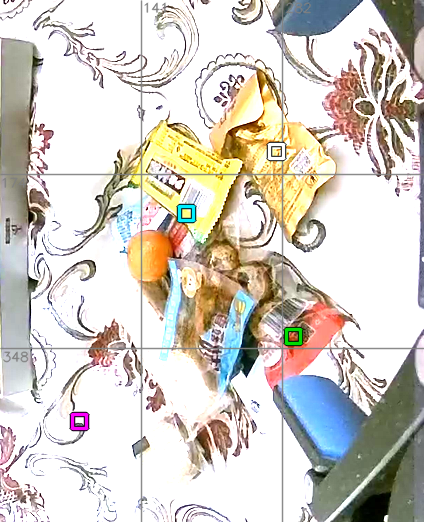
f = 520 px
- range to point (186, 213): 34.9 centimetres
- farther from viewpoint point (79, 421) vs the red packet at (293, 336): Point (79, 421)
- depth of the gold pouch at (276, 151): 29.6 centimetres
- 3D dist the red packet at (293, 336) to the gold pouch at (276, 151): 10.6 centimetres
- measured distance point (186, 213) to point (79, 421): 21.5 centimetres
